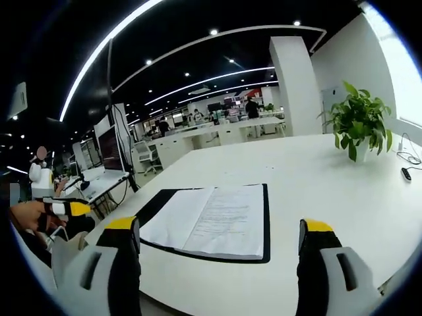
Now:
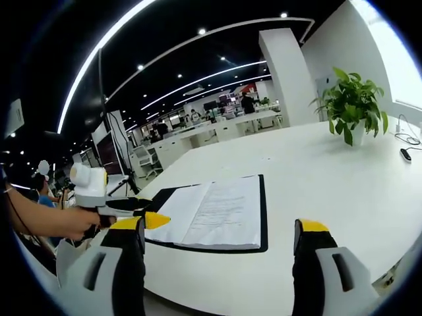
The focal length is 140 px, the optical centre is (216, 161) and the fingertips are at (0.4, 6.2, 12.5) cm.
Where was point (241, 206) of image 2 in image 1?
[244, 215]
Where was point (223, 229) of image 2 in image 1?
[226, 238]
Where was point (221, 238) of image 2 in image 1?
[224, 247]
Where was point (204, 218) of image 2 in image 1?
[207, 225]
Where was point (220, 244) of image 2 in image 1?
[223, 253]
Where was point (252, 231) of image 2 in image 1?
[256, 242]
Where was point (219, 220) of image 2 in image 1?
[222, 228]
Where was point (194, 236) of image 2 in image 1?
[196, 242]
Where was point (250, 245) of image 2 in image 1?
[253, 256]
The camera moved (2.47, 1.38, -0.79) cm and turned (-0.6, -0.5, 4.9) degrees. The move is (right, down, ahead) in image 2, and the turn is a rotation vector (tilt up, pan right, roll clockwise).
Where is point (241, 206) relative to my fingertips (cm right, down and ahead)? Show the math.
Match in image 1: (244, 215)
Lens distortion: small
Corrected for the turn = (244, 215) rotated by (0.6, 0.5, -4.9) degrees = (250, 211)
Parallax in x = 250 - 241 = 9 px, too small to triangulate
Estimated depth ~ 35.8 cm
Right of the camera ~ 6.5 cm
Down from the camera ~ 12.1 cm
From the fingertips = (right, down, depth) - fingertips = (6.5, 12.1, 35.8) - (0.4, 6.2, 12.5) = (6.1, 5.9, 23.3) cm
Would closing now pinch that exact spot? no
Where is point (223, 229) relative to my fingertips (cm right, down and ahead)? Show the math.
Match in image 1: (226, 238)
Lens distortion: too large to triangulate
Estimated depth ~ 29.8 cm
Right of the camera ~ 1.5 cm
Down from the camera ~ 15.9 cm
From the fingertips = (right, down, depth) - fingertips = (1.5, 15.9, 29.8) - (0.4, 6.2, 12.5) = (1.1, 9.7, 17.3) cm
Would closing now pinch that exact spot? no
